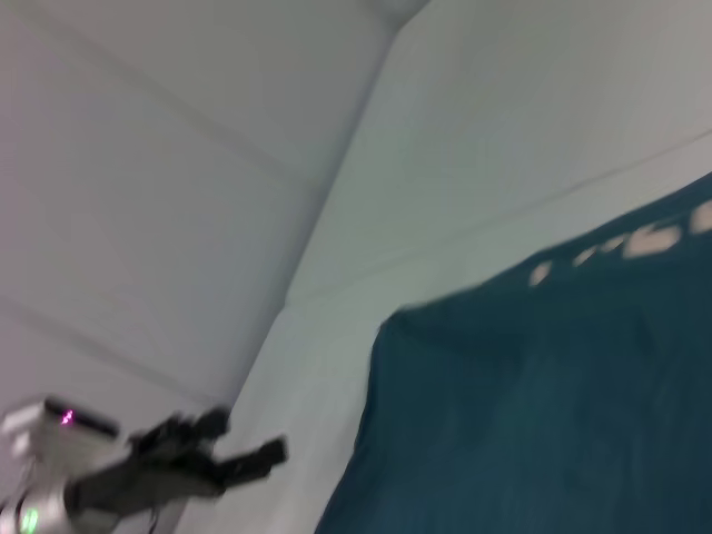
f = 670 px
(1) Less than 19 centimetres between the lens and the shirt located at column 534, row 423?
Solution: No.
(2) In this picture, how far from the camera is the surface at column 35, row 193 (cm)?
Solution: 86.6 centimetres.
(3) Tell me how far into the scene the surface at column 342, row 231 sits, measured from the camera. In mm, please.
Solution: 940 millimetres.
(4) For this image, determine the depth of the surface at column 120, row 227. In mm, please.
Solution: 916 millimetres.
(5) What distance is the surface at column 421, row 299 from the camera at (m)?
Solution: 0.640 metres.
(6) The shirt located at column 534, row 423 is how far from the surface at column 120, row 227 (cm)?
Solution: 67.6 centimetres.
